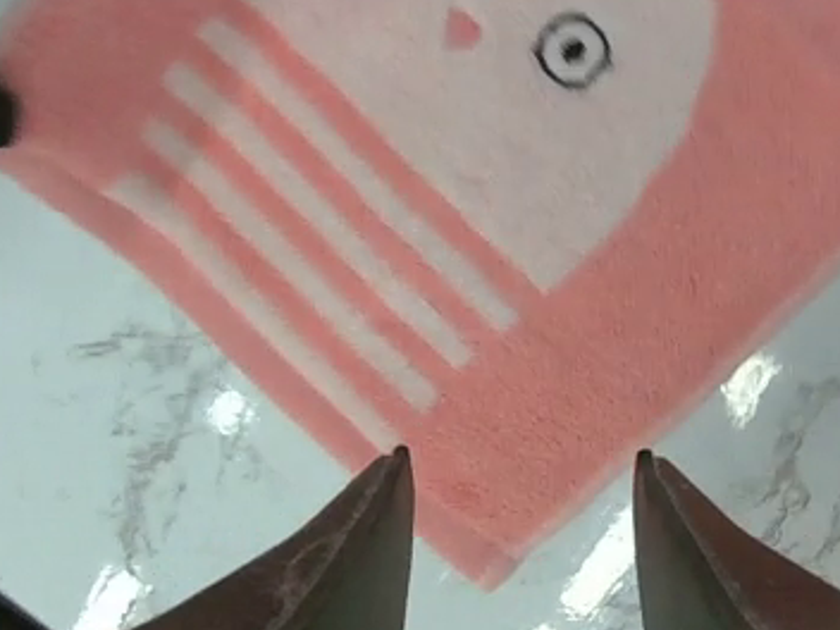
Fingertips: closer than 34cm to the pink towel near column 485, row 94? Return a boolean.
true

